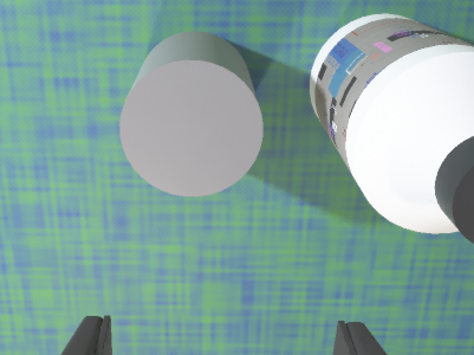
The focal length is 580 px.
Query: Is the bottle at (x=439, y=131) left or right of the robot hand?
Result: right
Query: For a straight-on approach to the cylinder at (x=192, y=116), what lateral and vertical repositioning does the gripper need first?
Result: left by 0.4 inches; up by 1.6 inches
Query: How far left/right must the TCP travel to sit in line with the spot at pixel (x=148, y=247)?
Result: left by 1.3 inches
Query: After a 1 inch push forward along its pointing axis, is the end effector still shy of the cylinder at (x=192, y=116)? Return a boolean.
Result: true
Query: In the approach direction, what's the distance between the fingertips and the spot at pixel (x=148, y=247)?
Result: 5.5 inches
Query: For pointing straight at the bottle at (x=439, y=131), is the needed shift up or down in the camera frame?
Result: up
